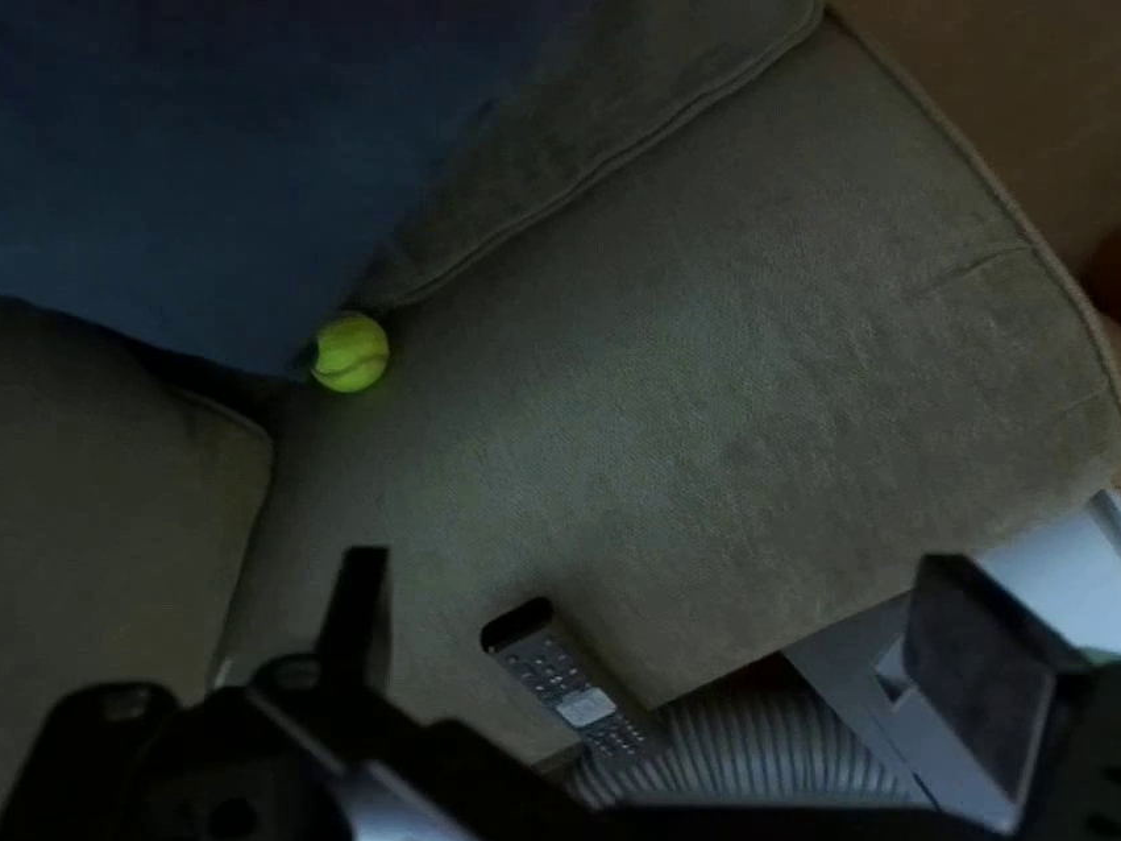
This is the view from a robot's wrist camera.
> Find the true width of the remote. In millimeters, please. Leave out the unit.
46
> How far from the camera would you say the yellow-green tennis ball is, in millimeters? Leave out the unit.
709
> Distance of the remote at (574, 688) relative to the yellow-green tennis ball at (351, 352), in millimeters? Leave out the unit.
289
